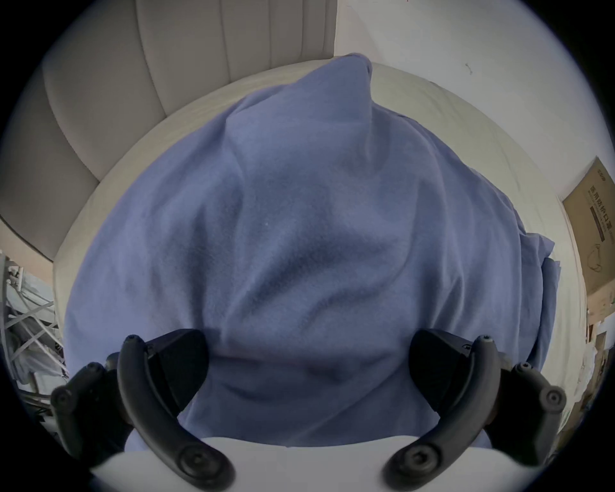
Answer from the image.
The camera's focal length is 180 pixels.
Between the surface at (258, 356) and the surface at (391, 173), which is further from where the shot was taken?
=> the surface at (391, 173)
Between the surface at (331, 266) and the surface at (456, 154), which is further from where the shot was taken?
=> the surface at (456, 154)
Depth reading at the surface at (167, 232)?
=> about 0.082 metres
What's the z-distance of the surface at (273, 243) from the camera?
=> about 0.076 metres
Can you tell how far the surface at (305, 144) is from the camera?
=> about 0.081 metres
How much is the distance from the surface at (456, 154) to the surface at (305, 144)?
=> about 0.187 metres
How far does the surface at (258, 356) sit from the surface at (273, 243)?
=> about 0.052 metres
